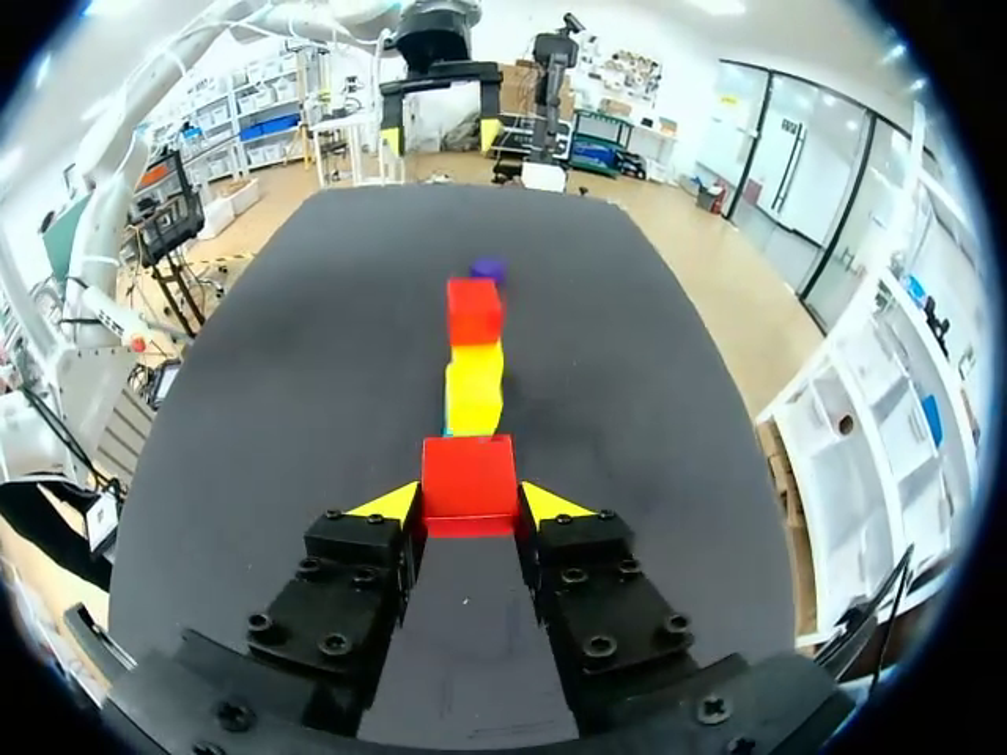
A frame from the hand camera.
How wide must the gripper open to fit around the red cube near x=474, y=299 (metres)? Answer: 0.030 m
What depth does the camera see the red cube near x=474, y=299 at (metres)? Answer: 0.194 m
